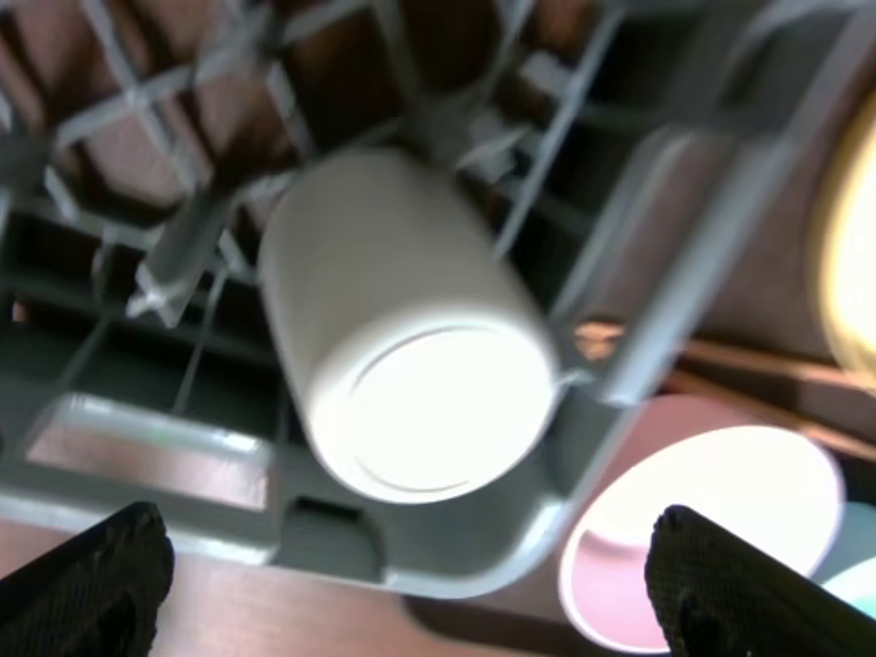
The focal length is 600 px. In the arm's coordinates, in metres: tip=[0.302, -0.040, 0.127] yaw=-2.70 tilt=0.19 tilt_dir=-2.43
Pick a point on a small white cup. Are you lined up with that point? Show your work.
Small white cup: at (411, 338)
Going straight down, the gripper lands at: (368, 424)
Error right in the image ≈ 0.009 m
Error up in the image ≈ 0.020 m
Image right, in the arm's axes = (cos(yaw), sin(yaw)) = (cos(-2.70), sin(-2.70)) = (-0.904, -0.427)
Image up, in the arm's axes = (-sin(yaw), cos(yaw)) = (0.427, -0.904)
Move = error right × image right + error up × image up = 0.009 × (-0.904, -0.427) + 0.020 × (0.427, -0.904) = (0.000, -0.022) m
New position = tip + move = (0.302, -0.040) + (0.000, -0.022) = (0.302, -0.062) m
Length of the move = √(0.000² + (-0.022)²) = 0.022 m
Lined up (within 0.02 m)? 0.022 ≥ 0.02, so no
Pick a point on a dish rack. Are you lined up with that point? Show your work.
Dish rack: at (42, 338)
Going straight down, the gripper lands at: (368, 424)
Error right in the image ≈ -0.098 m
Error up in the image ≈ -0.012 m (as if seen from straight overhead; perspective puts the point's pixel above the landing spot)
Image right, in the arm's axes = (cos(yaw), sin(yaw)) = (cos(-2.70), sin(-2.70)) = (-0.904, -0.427)
Image up, in the arm's axes = (-sin(yaw), cos(yaw)) = (0.427, -0.904)
Move = error right × image right + error up × image up = -0.098 × (-0.904, -0.427) + (-0.012) × (0.427, -0.904) = (0.083, 0.053) m
New position = tip + move = (0.302, -0.040) + (0.083, 0.053) = (0.385, 0.013) m
Length of the move = √(0.083² + 0.053²) = 0.098 m
Lined up (within 0.02 m)? 0.098 ≥ 0.02, so no
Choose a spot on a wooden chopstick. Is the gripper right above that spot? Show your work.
Wooden chopstick: at (729, 356)
Going straight down, the gripper lands at: (368, 424)
Error right in the image ≈ 0.172 m
Error up in the image ≈ -0.044 m (as if seen from straight overhead; perspective puts the point's pixel above the landing spot)
Image right, in the arm's axes = (cos(yaw), sin(yaw)) = (cos(-2.70), sin(-2.70)) = (-0.904, -0.427)
Image up, in the arm's axes = (-sin(yaw), cos(yaw)) = (0.427, -0.904)
Move = error right × image right + error up × image up = 0.172 × (-0.904, -0.427) + (-0.044) × (0.427, -0.904) = (-0.174, -0.034) m
New position = tip + move = (0.302, -0.040) + (-0.174, -0.034) = (0.128, -0.074) m
Length of the move = √((-0.174)² + (-0.034)²) = 0.177 m
Lined up (within 0.02 m)? 0.177 ≥ 0.02, so no
